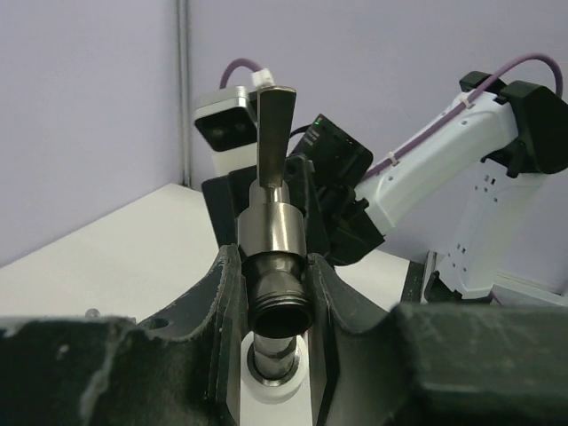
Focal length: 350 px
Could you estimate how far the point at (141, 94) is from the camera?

840 millimetres

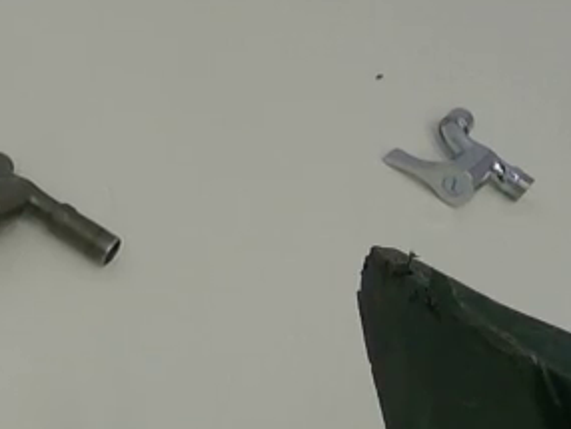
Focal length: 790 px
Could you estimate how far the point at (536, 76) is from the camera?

704 millimetres

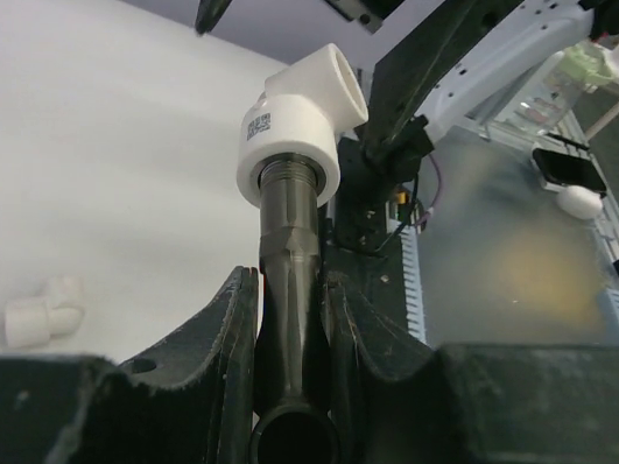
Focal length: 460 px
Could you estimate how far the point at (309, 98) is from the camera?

167 millimetres

